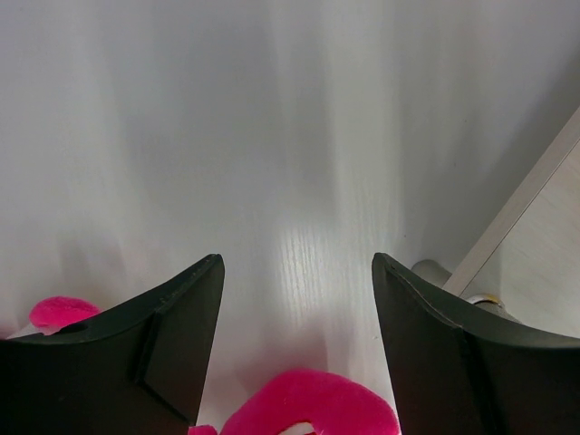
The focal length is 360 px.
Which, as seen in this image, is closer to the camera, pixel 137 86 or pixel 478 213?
pixel 137 86

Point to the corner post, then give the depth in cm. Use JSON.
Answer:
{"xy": [435, 273], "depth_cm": 25.2}

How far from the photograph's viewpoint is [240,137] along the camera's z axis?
8.67 inches

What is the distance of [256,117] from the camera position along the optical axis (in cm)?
21.9

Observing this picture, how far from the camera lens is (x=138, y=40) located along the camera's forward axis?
7.99 inches

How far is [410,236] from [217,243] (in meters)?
0.132

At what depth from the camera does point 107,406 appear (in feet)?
0.211

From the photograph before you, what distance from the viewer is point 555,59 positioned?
228 millimetres

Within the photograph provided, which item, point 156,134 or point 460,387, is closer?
point 460,387

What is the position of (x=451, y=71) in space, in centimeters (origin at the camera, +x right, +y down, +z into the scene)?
(10.0, -9.4, 22.4)

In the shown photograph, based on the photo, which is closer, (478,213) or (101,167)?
(101,167)

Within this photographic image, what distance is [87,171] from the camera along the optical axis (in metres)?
0.216

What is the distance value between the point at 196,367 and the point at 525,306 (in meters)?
0.183

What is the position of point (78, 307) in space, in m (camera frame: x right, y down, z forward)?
(-0.108, 0.045, 0.176)

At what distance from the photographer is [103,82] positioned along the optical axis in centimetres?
20.6

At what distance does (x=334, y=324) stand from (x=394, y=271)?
150 millimetres

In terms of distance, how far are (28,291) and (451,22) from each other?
12.59 inches

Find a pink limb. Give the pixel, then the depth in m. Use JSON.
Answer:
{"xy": [313, 402], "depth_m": 0.215}

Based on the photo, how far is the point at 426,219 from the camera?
0.245 m
